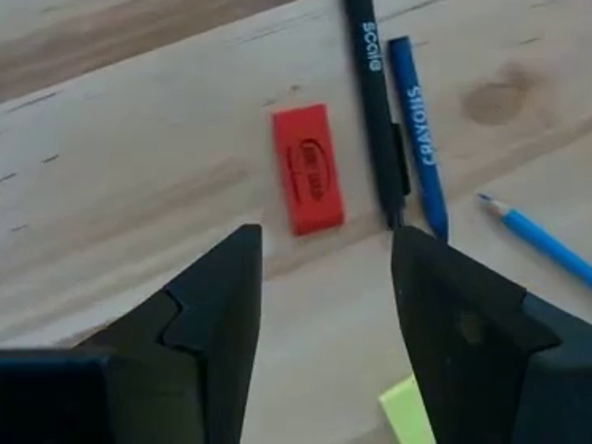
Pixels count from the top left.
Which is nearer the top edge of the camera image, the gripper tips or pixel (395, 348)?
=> the gripper tips
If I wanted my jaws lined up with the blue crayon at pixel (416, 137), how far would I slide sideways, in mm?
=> right by 40 mm
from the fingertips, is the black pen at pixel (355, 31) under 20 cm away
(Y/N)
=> Y
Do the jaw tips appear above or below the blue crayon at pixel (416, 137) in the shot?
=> below
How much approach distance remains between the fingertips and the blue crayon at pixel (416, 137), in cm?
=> 9.7 cm
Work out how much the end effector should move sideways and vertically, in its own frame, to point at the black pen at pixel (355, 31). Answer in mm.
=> right by 15 mm; up by 36 mm
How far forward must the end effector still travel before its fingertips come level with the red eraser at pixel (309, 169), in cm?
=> 8.8 cm
